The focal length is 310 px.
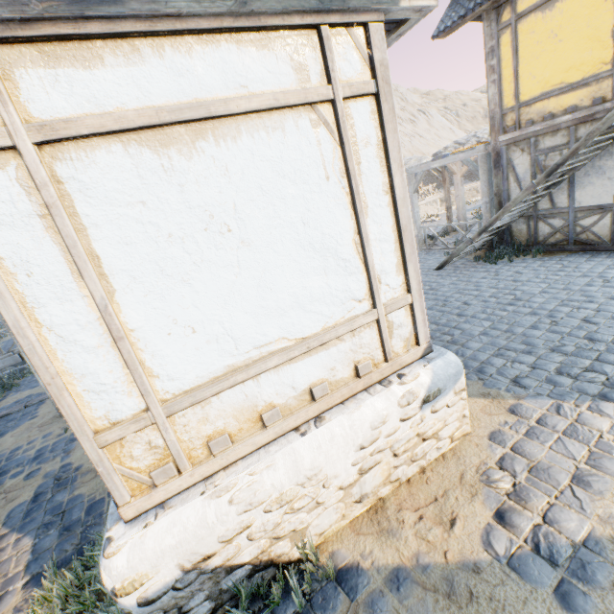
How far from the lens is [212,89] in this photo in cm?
197

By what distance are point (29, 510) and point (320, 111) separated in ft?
19.1

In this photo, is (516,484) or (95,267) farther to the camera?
(516,484)

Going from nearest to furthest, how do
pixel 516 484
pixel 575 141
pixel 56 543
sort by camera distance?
pixel 516 484
pixel 56 543
pixel 575 141

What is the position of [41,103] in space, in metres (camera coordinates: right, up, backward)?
(-1.42, 1.09, -1.64)

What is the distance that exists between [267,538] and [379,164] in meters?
3.18

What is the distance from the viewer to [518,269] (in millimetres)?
7461

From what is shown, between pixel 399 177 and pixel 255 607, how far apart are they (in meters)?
3.65

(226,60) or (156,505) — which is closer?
(226,60)

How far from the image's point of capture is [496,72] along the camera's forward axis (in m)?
7.56

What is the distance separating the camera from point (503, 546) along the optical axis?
2.32 metres

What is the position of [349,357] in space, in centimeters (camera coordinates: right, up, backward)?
(39, -46, -282)

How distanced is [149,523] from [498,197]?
10.2m

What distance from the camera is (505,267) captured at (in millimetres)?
7816

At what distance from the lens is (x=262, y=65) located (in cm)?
207

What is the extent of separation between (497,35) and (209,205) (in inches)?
367

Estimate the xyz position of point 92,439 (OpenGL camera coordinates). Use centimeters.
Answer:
(-140, -86, -200)

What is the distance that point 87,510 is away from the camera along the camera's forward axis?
3744 millimetres

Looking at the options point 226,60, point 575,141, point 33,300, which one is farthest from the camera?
point 575,141

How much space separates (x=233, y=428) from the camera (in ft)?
8.04

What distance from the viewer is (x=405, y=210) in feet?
9.00

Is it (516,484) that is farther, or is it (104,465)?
(516,484)

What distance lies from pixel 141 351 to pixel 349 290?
167 cm
